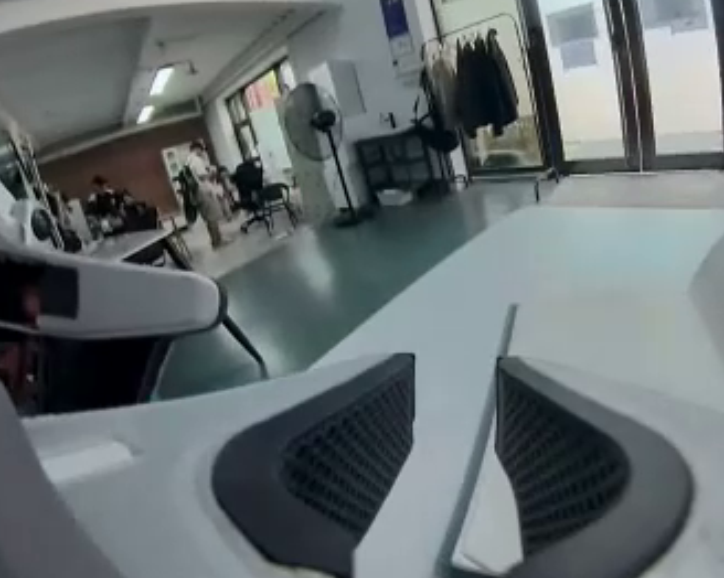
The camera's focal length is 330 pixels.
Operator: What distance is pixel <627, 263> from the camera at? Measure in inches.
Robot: 10.4 in.
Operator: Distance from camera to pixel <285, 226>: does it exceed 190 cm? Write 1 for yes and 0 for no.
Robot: 1
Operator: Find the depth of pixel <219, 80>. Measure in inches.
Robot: 203.1 in.
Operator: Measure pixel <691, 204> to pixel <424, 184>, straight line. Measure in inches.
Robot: 94.8 in.
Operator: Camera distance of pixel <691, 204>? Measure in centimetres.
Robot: 133.3 cm.
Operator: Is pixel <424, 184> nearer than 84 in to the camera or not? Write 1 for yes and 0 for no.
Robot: 0
